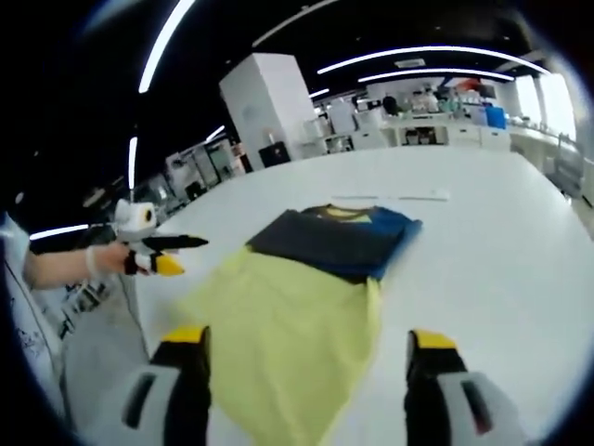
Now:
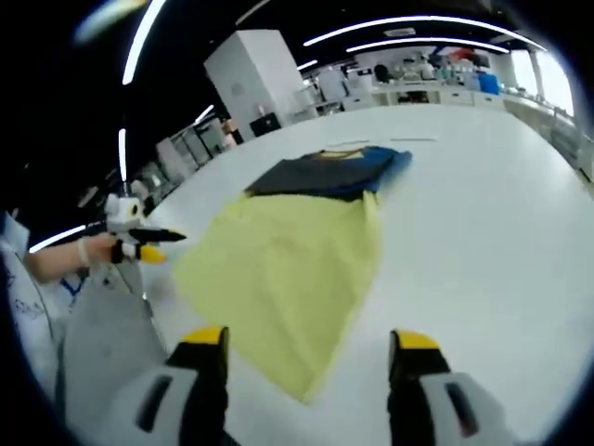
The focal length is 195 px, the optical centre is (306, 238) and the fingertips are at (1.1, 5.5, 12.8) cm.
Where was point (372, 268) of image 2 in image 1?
[366, 367]
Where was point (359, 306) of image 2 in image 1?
[349, 403]
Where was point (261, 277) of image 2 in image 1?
[258, 353]
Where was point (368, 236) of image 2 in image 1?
[367, 334]
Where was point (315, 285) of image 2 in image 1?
[310, 376]
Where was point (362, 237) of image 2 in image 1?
[361, 334]
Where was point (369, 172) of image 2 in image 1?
[376, 250]
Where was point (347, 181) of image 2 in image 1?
[352, 259]
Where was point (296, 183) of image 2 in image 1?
[299, 248]
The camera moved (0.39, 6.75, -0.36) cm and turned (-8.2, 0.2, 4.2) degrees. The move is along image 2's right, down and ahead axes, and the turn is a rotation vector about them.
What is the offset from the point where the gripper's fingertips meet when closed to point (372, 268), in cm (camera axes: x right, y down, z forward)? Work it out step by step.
Match in image 1: (366, 367)
Lens distortion: too large to triangulate
Depth ≈ 16.8 cm
Right of the camera ≈ 6.0 cm
Down from the camera ≈ 2.6 cm
Offset = (right, down, depth) - fingertips = (6.0, 2.6, 16.8) - (1.1, 5.5, 12.8) = (4.9, -2.9, 4.0) cm
If I closed now, would that point be between the fingertips? no
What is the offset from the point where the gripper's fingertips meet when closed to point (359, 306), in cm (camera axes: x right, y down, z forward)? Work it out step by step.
Match in image 1: (349, 403)
Lens distortion: too large to triangulate
Depth ≈ 14.8 cm
Right of the camera ≈ 4.3 cm
Down from the camera ≈ 5.5 cm
Offset = (right, down, depth) - fingertips = (4.3, 5.5, 14.8) - (1.1, 5.5, 12.8) = (3.2, 0.0, 2.0) cm
If I closed now, would that point be between the fingertips? no
